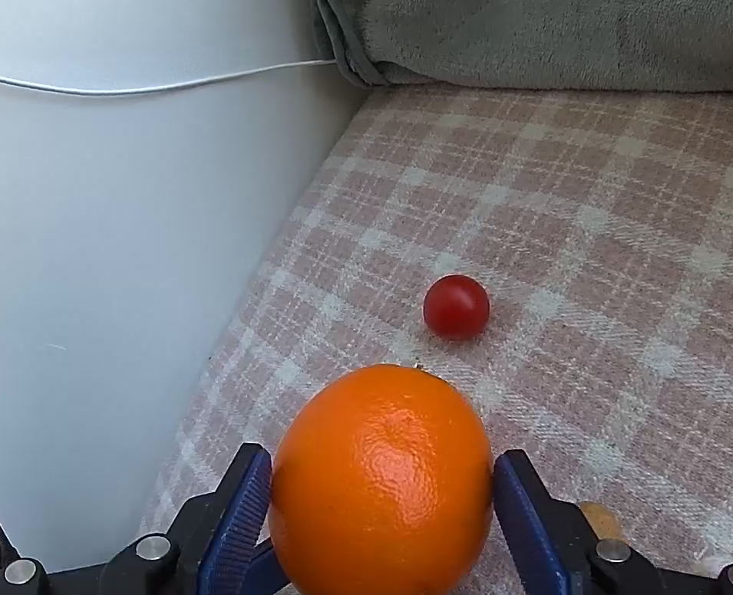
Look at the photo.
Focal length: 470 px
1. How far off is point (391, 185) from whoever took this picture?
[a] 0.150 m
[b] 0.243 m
[b] 0.243 m
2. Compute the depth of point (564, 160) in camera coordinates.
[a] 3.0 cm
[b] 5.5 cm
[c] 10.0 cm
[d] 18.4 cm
[d] 18.4 cm
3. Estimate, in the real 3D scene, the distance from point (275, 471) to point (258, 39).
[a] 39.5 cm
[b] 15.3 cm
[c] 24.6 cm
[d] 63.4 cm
[c] 24.6 cm
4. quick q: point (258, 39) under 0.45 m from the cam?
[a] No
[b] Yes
[b] Yes
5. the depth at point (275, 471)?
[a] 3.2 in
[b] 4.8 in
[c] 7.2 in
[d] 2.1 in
[b] 4.8 in
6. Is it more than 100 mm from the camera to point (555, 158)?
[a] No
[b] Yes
[b] Yes
